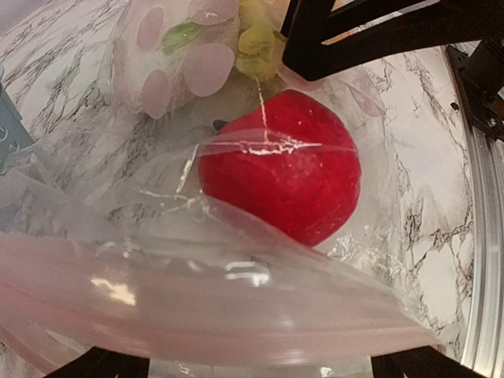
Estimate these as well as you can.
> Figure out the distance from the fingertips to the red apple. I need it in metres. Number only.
0.062
